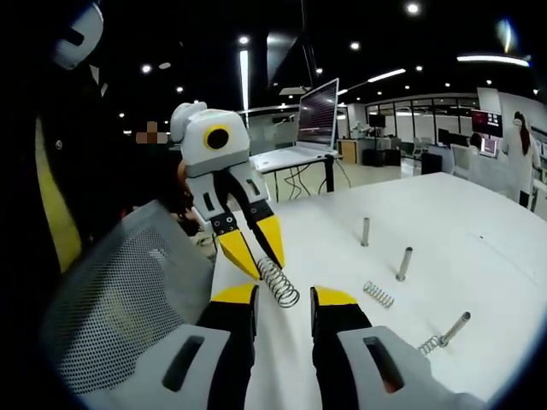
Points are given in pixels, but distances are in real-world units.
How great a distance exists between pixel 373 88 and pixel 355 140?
231.7 cm

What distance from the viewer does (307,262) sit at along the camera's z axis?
0.310 m

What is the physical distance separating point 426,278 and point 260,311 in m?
0.266

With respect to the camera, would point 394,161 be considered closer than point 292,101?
Yes

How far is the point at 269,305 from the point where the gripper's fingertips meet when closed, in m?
0.131

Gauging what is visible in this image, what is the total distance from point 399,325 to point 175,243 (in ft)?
1.178

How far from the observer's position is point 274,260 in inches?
6.03

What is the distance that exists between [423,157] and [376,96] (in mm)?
3034

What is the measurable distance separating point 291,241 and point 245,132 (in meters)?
0.261

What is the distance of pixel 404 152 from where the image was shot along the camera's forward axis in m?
4.623

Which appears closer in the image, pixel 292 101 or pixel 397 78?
pixel 397 78

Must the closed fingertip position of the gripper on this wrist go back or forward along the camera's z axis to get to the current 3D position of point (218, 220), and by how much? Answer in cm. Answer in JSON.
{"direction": "forward", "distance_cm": 3.5}

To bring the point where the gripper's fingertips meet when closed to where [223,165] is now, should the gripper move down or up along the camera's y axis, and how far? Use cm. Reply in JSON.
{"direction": "up", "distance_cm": 11.1}

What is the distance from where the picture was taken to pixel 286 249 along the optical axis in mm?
357

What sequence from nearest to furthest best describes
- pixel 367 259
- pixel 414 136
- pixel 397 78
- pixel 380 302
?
pixel 380 302 < pixel 367 259 < pixel 397 78 < pixel 414 136

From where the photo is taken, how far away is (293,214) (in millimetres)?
507

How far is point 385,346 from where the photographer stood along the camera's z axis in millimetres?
44

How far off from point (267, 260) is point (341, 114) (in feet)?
21.525

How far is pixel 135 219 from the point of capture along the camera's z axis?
0.689 feet

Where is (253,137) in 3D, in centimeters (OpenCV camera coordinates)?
(-92.4, -242.5, 571.9)

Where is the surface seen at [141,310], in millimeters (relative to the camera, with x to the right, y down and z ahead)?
(-166, 121, 142)

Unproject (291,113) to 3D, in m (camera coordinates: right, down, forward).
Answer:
(0.365, -3.192, 5.426)

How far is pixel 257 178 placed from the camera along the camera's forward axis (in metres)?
0.200

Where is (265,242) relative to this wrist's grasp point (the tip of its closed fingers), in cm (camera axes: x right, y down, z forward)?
(-1.8, -3.2, 3.2)

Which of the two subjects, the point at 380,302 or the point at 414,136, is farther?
the point at 414,136

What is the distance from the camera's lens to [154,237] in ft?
0.755

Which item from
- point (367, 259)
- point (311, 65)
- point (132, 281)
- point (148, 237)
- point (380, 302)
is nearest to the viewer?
point (132, 281)
